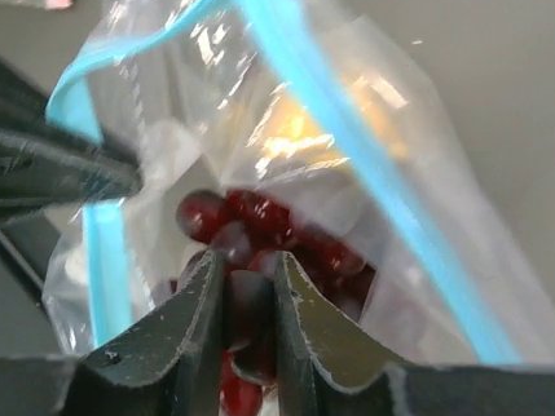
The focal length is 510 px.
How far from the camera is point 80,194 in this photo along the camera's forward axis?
0.509ft

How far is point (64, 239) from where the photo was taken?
0.308 m

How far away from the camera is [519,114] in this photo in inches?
10.59

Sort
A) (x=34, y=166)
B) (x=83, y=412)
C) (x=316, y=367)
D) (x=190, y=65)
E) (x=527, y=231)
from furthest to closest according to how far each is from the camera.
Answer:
(x=190, y=65), (x=527, y=231), (x=34, y=166), (x=316, y=367), (x=83, y=412)

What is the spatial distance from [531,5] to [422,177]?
0.359 ft

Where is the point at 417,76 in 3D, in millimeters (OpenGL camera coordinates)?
(77, 72, -277)

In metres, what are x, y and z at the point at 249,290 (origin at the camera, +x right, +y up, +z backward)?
(-0.007, -0.020, -0.127)

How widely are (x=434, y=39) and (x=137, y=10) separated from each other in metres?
0.171

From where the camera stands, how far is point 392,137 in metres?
0.273

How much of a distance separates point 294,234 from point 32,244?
0.673 ft

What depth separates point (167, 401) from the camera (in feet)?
0.142

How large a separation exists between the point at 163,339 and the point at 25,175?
8.3 centimetres

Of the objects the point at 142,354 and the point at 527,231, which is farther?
the point at 527,231

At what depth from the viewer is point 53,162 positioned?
0.139 metres

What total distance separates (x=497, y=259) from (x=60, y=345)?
25.3 centimetres

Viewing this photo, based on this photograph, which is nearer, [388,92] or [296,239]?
[296,239]

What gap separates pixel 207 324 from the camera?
9.3cm

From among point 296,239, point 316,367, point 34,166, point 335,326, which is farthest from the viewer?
point 296,239

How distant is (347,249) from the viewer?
18.0 centimetres

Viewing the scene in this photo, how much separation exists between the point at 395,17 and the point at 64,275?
9.68 inches

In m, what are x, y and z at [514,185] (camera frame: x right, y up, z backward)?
(0.124, 0.012, -0.268)

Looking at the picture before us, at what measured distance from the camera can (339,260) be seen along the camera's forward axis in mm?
180

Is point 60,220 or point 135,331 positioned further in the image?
point 60,220
